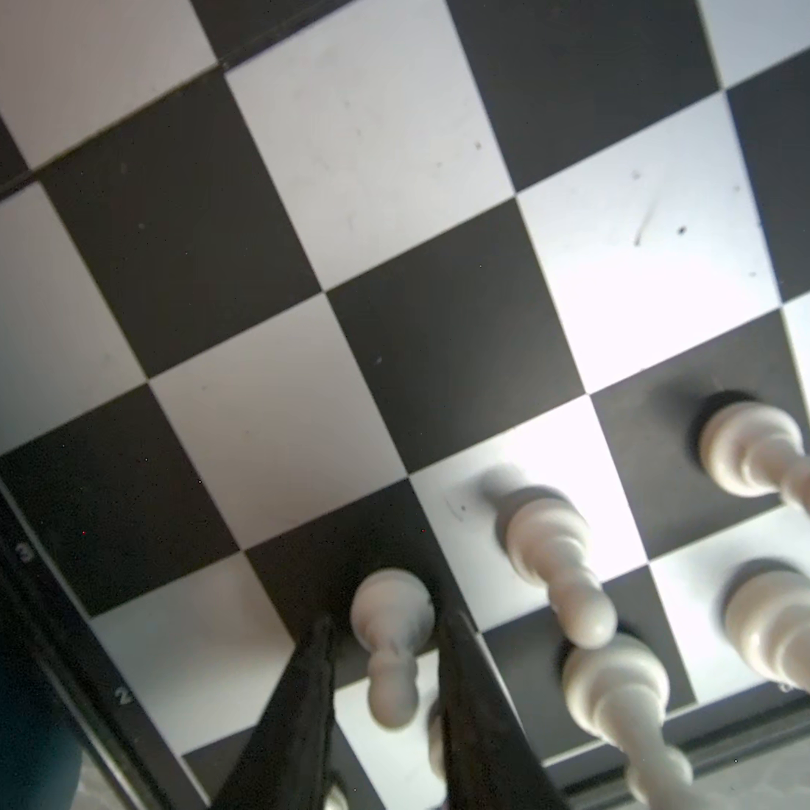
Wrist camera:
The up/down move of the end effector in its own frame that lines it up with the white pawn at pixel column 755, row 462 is 3.7 cm up.
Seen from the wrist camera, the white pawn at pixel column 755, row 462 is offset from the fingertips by 6.2 cm to the right.
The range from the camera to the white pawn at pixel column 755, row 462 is 8.2 cm.
